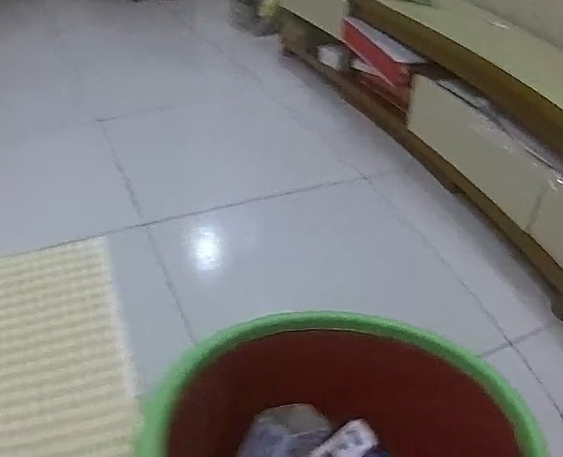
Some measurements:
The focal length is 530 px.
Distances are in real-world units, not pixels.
[request] What distance is there between the spot at pixel (475, 373) and the spot at pixel (126, 195)? A rough figure will do. Use a full sentence.
[reply] Measured in 3D, the distance from the spot at pixel (475, 373) to the spot at pixel (126, 195) is 4 feet.
[request] What distance is there between the spot at pixel (305, 348) and the spot at pixel (72, 195)? A rough figure will do. Use a full sentence.
[reply] Measured in 3D, the distance from the spot at pixel (305, 348) to the spot at pixel (72, 195) is 3 feet.
[request] What distance is there between the spot at pixel (28, 172) and the spot at pixel (525, 285)? A rough figure will do. Use a full sentence.
[reply] Measured in 3D, the distance from the spot at pixel (28, 172) to the spot at pixel (525, 285) is 4 feet.
[request] Find out if the spot at pixel (475, 373) is farther than 0.6 feet from the camera
True or false?
[reply] True
[request] Figure out whether the spot at pixel (525, 285) or the spot at pixel (28, 172) is nearer the camera. Use a full sentence.
[reply] In the comparison between the spot at pixel (28, 172) and the spot at pixel (525, 285), the closer to the camera is the spot at pixel (525, 285).
[request] Estimate the distance from the camera to the spot at pixel (126, 195). A rough figure will do. Tell me briefly.
[reply] The spot at pixel (126, 195) sits 4 feet from the camera.
[request] Tell me the distance from the viewpoint to the spot at pixel (72, 195). A rough figure will do. Use a full sentence.
[reply] As far as I can tell, the spot at pixel (72, 195) is 4 feet from the camera.
